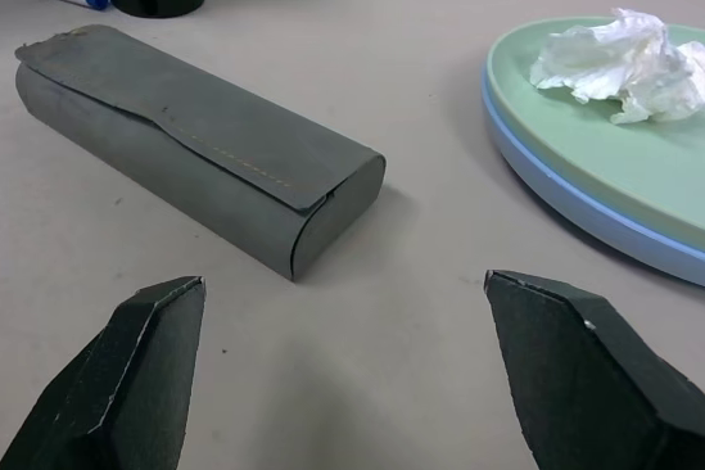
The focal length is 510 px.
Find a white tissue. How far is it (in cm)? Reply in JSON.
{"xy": [623, 59], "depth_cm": 21.3}
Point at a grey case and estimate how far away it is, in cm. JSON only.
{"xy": [275, 181], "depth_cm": 16.0}
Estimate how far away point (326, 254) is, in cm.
17.8
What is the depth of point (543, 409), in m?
0.081
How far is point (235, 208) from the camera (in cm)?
16.6
